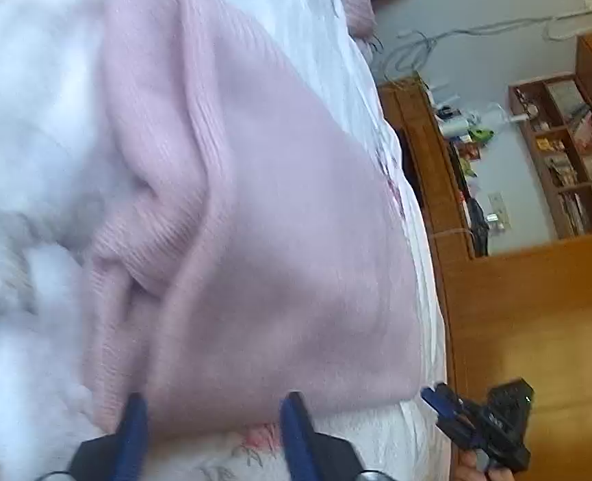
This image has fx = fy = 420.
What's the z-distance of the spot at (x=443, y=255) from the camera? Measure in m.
about 2.062 m

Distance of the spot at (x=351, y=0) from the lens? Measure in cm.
about 108.6 cm

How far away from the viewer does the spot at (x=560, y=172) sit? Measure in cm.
about 231.1 cm

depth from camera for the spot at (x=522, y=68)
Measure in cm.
about 241.6 cm

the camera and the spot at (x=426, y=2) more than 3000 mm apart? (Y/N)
N

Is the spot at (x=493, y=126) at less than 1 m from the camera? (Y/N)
N

